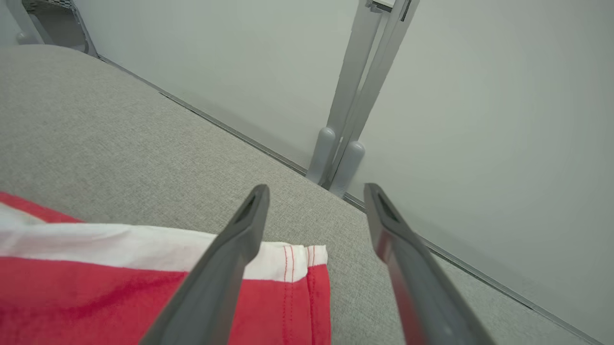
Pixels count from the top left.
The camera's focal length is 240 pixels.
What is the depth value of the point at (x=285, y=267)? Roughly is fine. ~19 centimetres.
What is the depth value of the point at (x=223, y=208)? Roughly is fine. ~21 centimetres.
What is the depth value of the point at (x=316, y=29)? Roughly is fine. ~38 centimetres.
